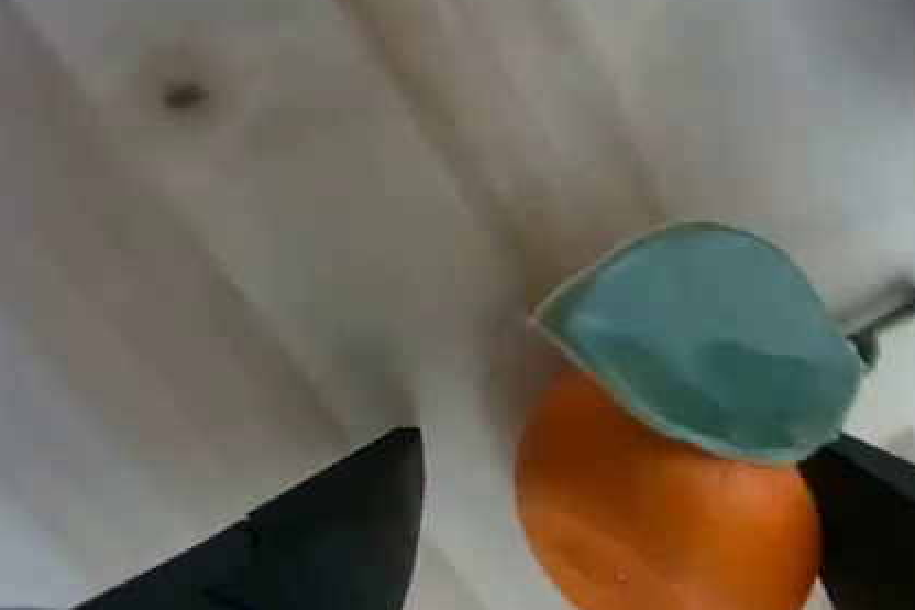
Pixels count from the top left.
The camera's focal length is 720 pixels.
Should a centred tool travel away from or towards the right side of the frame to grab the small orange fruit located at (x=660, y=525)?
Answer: towards
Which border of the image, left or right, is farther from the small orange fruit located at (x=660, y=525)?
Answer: left
